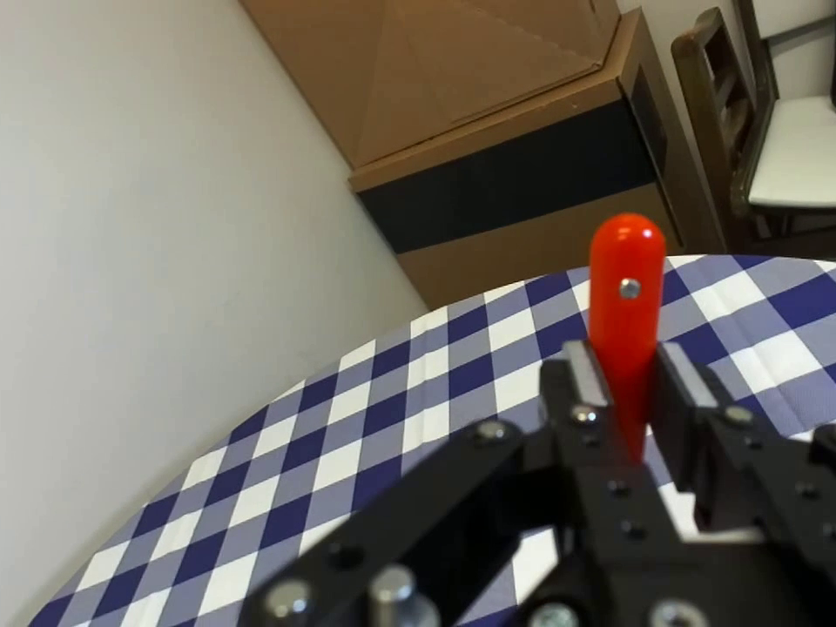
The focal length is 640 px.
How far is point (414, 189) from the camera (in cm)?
125.3
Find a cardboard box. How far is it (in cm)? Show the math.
Location: (488, 201)
Opposite edges: (384, 234), (681, 129)
Size in the image = sqrt((681 - 384)**2 + (234 - 129)**2) = 315 px
Real size ~ 62.4 cm
Distance = focal length * real size / size in the image = 640 * 62.4 / 315 = 126.8 cm
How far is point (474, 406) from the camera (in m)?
0.537
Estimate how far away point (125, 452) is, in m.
0.750
